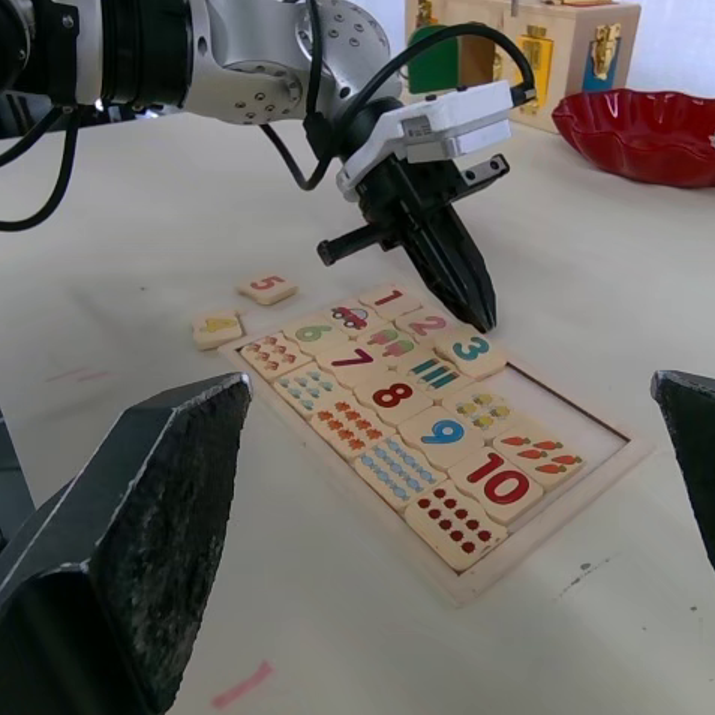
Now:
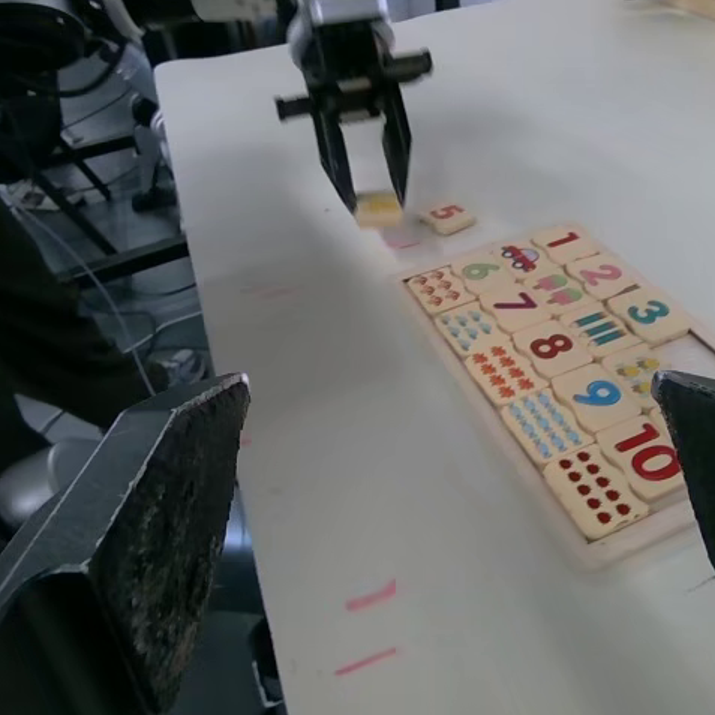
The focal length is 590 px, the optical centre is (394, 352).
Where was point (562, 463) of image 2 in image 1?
[421, 503]
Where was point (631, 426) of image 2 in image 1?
[478, 457]
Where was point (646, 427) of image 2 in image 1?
[491, 457]
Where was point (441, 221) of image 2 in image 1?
[262, 291]
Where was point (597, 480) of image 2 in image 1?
[456, 513]
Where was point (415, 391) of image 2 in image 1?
[262, 458]
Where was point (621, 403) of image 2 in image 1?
[465, 438]
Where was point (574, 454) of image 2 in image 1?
[431, 493]
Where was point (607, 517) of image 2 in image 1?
[471, 546]
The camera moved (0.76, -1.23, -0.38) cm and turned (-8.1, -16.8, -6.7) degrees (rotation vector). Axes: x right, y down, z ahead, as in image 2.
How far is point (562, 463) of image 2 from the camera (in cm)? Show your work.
In image 1: (421, 503)
Lens distortion: small
With the camera's turn undone = (421, 503) rotated by (8.1, 16.8, 6.7) degrees = (585, 434)
Parallax in y = 434 - 463 = -29 px
Pixels from centre = 434 - 352 = 82 px
Depth = (focal length * move down - pixels from centre * move ahead) / parallax = (590 * (-1.23) - 82 * (-0.38)) / (-29) = (-725.7 - (-31.16)) / (-29) = -694.54 / (-29) = 23.9 cm
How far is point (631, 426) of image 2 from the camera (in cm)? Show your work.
In image 1: (478, 457)
Lens distortion: small
With the camera's turn undone = (478, 457) rotated by (8.1, 16.8, 6.7) degrees = (655, 398)
Parallax in y = 398 - 426 = -28 px
Pixels from centre = 398 - 352 = 46 px
Depth = (focal length * move down - pixels from centre * move ahead) / parallax = (590 * (-1.23) - 46 * (-0.38)) / (-28) = (-725.7 - (-17.48)) / (-28) = -708.22 / (-28) = 25.3 cm
